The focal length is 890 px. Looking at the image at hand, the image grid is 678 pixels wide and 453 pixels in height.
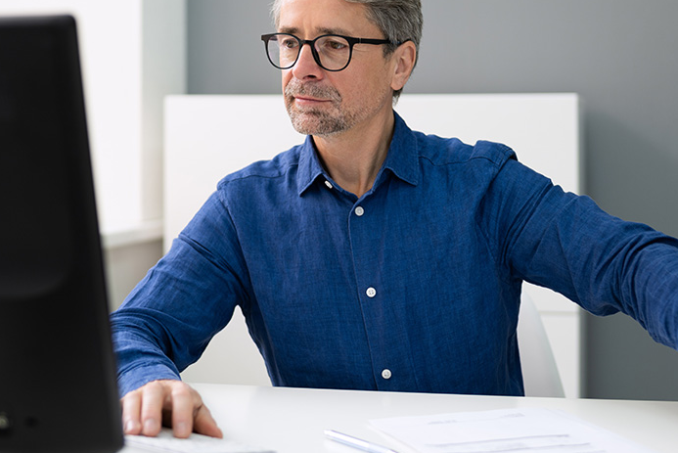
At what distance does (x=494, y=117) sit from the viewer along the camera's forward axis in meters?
2.58

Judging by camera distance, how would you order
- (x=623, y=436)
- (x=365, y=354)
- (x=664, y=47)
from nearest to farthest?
(x=623, y=436), (x=365, y=354), (x=664, y=47)

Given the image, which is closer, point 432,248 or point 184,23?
point 432,248

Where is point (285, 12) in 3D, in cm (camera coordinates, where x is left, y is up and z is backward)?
(11, 43, -178)

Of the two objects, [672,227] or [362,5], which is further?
[672,227]

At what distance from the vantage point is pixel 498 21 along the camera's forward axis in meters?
2.83

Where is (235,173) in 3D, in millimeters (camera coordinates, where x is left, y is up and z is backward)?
(198, 102, -1722)

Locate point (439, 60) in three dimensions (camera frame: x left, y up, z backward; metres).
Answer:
(-0.33, 0.54, -2.88)

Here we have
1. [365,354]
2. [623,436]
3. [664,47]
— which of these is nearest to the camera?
[623,436]

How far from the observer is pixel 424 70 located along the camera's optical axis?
2.90 m

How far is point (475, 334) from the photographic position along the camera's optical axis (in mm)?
1641

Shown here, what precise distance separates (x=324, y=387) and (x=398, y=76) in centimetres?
70

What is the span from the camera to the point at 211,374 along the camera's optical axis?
2805mm

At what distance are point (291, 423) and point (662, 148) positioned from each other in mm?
1907

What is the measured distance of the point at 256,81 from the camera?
10.1 feet

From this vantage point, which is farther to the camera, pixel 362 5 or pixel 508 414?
pixel 362 5

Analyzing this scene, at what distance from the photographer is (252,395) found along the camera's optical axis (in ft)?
4.45

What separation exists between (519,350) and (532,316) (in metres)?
0.07

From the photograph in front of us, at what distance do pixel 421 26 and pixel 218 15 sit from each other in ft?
4.34

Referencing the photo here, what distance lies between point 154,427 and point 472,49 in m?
2.06

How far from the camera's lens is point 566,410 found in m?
1.24

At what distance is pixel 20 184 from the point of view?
72cm

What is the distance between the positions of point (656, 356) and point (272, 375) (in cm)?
154
